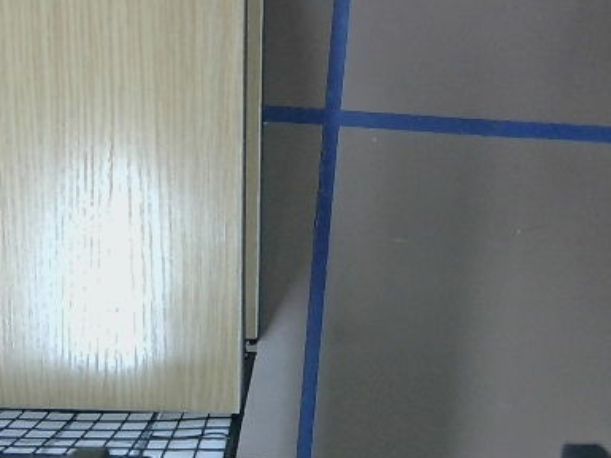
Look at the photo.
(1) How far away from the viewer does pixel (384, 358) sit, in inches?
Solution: ~18.8 inches
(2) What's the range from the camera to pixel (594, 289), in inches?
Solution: ~18.9 inches
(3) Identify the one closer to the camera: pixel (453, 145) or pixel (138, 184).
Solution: pixel (138, 184)
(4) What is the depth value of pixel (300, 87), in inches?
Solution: ~18.4 inches
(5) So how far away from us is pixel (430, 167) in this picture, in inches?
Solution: ~18.7 inches
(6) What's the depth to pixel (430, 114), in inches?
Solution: ~18.6 inches
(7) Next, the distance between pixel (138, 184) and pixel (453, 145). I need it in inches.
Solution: ~7.8 inches
